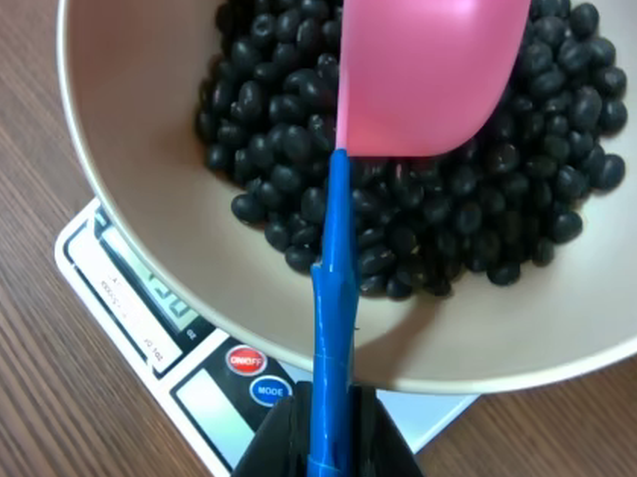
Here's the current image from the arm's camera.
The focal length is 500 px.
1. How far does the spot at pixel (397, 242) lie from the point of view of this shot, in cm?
Roughly 14.6 centimeters
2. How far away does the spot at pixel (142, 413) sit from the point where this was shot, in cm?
Roughly 20.2 centimeters
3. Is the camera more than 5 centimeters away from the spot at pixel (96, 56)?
Yes
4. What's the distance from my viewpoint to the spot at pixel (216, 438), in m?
Roughly 0.181 meters
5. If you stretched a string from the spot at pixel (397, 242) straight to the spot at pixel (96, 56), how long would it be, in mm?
Roughly 93 millimeters
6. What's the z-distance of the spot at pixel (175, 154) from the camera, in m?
Roughly 0.145 meters
